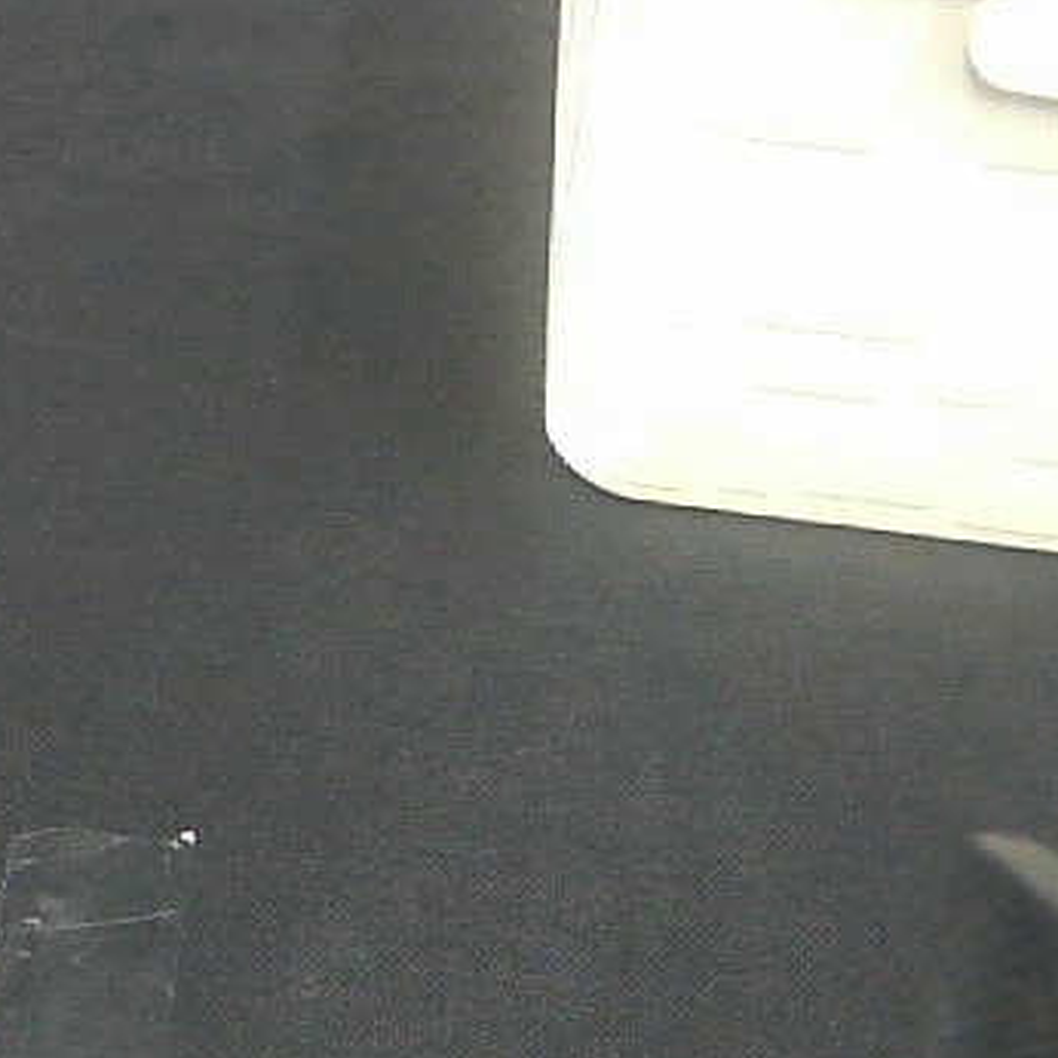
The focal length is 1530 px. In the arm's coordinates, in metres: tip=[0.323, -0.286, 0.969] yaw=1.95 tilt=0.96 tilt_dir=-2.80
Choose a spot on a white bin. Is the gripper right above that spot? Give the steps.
White bin: pixel (949, 237)
Spot straight below the gripper: below the image
Offset right in the image ≈ 0.145 m
Offset up in the image ≈ 0.228 m
Image right, in the arm's axes = (cos(yaw), sin(yaw)) = (cos(1.95), sin(1.95)) = (-0.370, 0.929)
Image up, in the arm's axes = (-sin(yaw), cos(yaw)) = (-0.929, -0.370)
Move = offset right · image right + offset up · image up = 0.145 · (-0.370, 0.929) + 0.228 · (-0.929, -0.370) = (-0.265, 0.050) m
Goal = tip + move = (0.323, -0.286) + (-0.265, 0.050) = (0.058, -0.236) m
Distance to move = √((-0.265)² + 0.050²) = 0.270 m
Lined up (within 0.02 m)? 0.270 ≥ 0.02, so no
